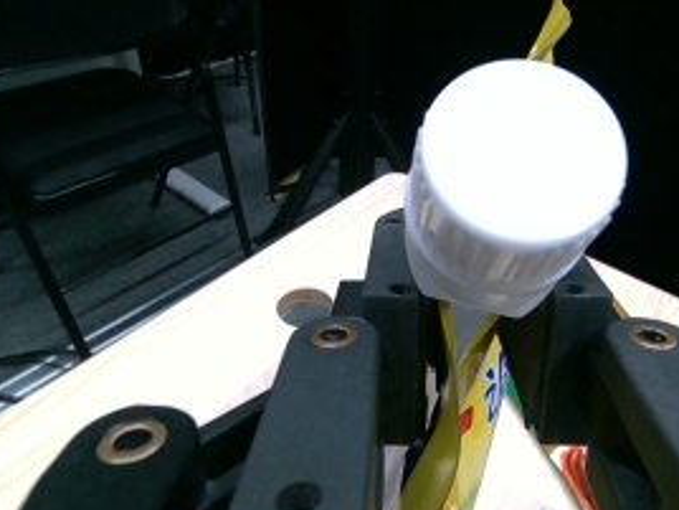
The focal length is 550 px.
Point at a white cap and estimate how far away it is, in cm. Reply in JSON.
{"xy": [518, 178], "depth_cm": 6.5}
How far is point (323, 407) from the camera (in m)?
0.06
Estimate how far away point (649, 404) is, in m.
0.06
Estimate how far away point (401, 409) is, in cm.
8.6
